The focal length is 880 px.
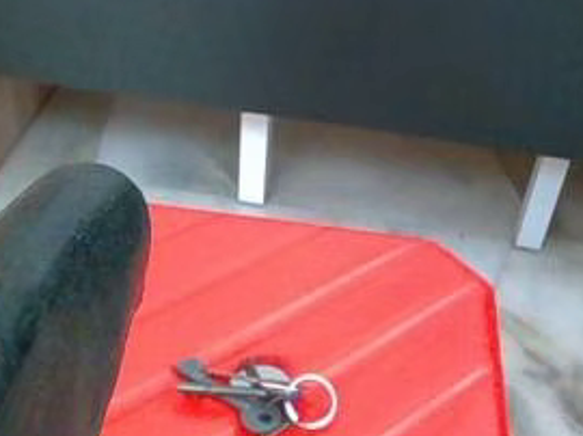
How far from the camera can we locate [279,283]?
0.527 meters

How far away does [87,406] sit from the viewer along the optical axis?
0.088m

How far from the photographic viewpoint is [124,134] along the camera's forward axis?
1404 millimetres

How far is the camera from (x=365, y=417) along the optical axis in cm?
45.6

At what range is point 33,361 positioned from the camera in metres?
0.072

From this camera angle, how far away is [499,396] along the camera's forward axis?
476mm

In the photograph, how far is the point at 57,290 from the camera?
0.078 metres

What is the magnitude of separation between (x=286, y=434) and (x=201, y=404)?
0.150ft

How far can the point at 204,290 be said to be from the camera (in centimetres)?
51.9

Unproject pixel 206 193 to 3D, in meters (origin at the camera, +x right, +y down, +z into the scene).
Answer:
(-0.126, -0.038, 1.310)

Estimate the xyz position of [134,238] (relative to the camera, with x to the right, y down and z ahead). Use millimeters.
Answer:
(-18, 2, 101)

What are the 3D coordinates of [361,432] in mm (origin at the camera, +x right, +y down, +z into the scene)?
(35, 108, 449)

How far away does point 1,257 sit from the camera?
8.0 centimetres
